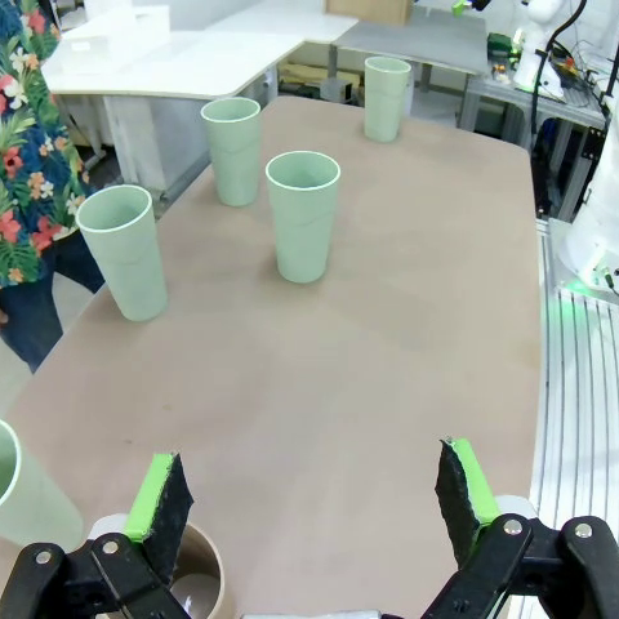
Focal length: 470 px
If the tan cup located at 200,579 is ranked as less distant from the camera than the mint cup located at 297,257, is that ranking wrong or correct?
Options: wrong | correct
correct
If the mint cup located at 297,257 stays put and the tan cup located at 200,579 is nudged so they separate, which way is the tan cup located at 200,579 nudged, left or right, as the camera sees it?
Options: left | right
left
In the picture, if the tan cup located at 200,579 slid a little to the right, would the sideways gap between the tan cup located at 200,579 and the mint cup located at 297,257 widen?
Options: no | yes
no
In a depth map coloured red for near and blue for far, would the tan cup located at 200,579 be redder than the mint cup located at 297,257?
Options: yes | no
yes
